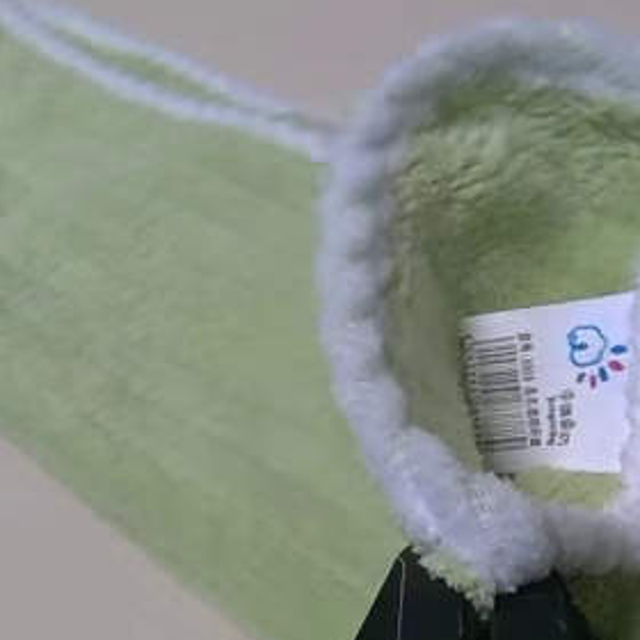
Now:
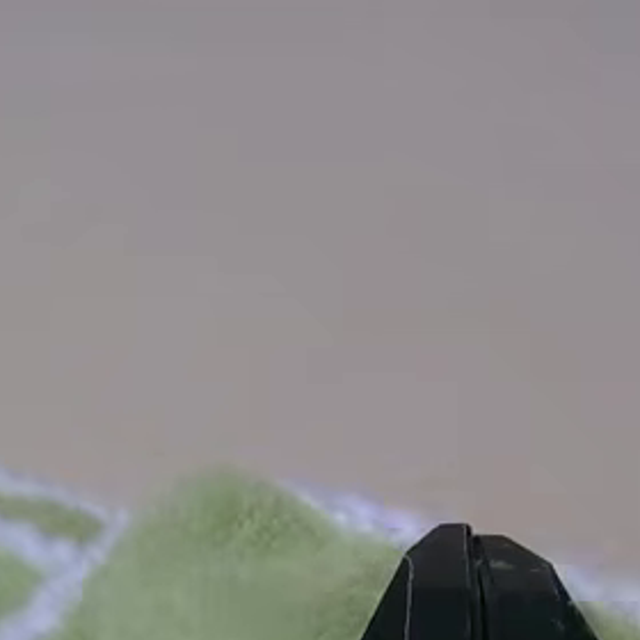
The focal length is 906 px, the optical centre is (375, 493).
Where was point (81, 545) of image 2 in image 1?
[326, 135]
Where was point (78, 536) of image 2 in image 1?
[323, 130]
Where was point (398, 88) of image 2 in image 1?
out of view
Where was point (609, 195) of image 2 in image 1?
out of view
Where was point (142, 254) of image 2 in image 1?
out of view
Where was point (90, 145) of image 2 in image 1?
out of view
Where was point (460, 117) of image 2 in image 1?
out of view
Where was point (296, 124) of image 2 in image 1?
out of view
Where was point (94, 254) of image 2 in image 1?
out of view
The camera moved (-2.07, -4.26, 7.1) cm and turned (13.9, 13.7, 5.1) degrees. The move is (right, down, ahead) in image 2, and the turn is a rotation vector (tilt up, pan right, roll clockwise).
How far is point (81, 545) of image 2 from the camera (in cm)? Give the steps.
In image 1: (326, 135)
Lens distortion: small
With the camera's turn undone = (326, 135) rotated by (-13.9, -13.7, -5.1) degrees = (89, 377)
Parallax in y = 377 - 545 = -168 px
Pixels from centre = 377 - 493 = -116 px
Depth = (focal length * move down - pixels from centre * move ahead) / parallax = (906 * (-4.26) - (-116) * 7.1) / (-168) = (-3859.56 - (-823.6)) / (-168) = -3035.96 / (-168) = 18.1 cm
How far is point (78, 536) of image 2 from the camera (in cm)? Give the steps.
In image 1: (323, 130)
Lens distortion: small
With the camera's turn undone = (323, 130) rotated by (-13.9, -13.7, -5.1) degrees = (86, 372)
Parallax in y = 372 - 536 = -164 px
Pixels from centre = 372 - 493 = -121 px
Depth = (focal length * move down - pixels from centre * move ahead) / parallax = (906 * (-4.26) - (-121) * 7.1) / (-164) = (-3859.56 - (-859.1)) / (-164) = -3000.46 / (-164) = 18.3 cm
